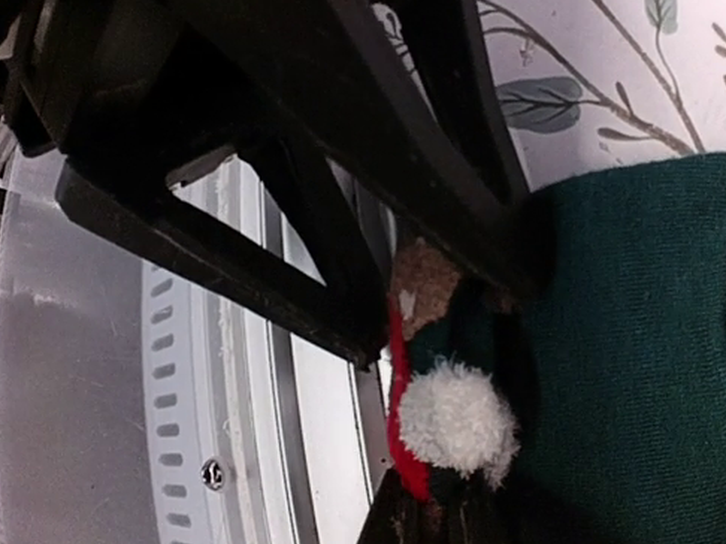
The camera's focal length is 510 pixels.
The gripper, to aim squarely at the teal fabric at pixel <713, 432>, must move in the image up.
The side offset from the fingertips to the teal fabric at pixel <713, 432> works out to 45 mm right.
